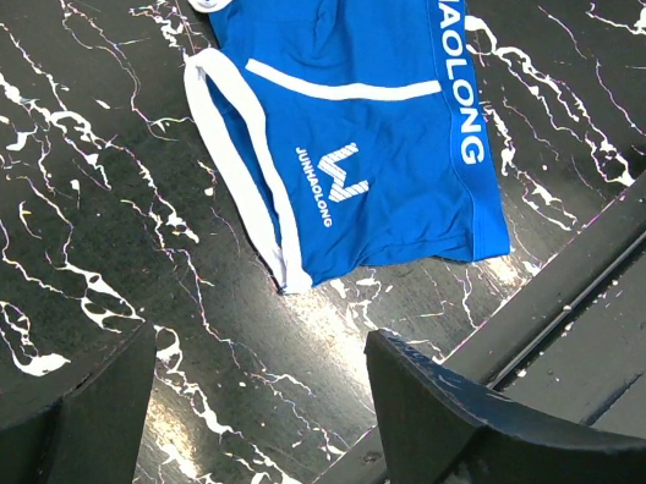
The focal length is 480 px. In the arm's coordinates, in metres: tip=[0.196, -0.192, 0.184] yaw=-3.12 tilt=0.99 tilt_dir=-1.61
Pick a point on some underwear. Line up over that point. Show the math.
Underwear: at (334, 106)
Spot straight below the gripper: (242, 335)
Offset right in the image ≈ 0.060 m
Offset up in the image ≈ 0.159 m
Image right, in the arm's axes = (cos(yaw), sin(yaw)) = (cos(-3.12), sin(-3.12)) = (-1.000, -0.022)
Image up, in the arm's axes = (-sin(yaw), cos(yaw)) = (0.022, -1.000)
Move = offset right × image right + offset up × image up = 0.060 × (-1.000, -0.022) + 0.159 × (0.022, -1.000) = (-0.057, -0.160) m
Goal = tip + move = (0.196, -0.192) + (-0.057, -0.160) = (0.139, -0.352) m
Distance to move = √((-0.057)² + (-0.160)²) = 0.170 m
Lined up before the move (within 0.02 m)? 0.170 ≥ 0.02, so no
